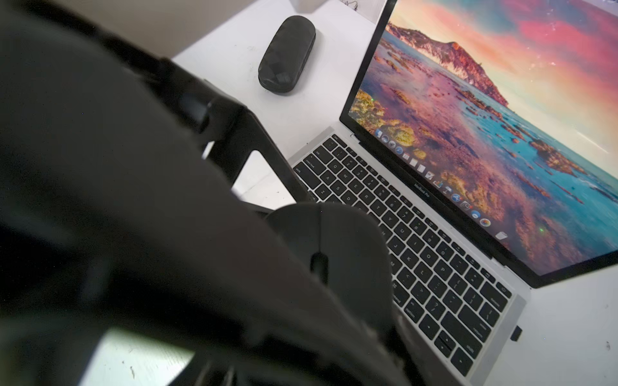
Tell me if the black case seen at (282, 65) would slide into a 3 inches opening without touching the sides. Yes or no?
Yes.
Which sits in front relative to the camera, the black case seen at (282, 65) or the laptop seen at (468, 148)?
The laptop.
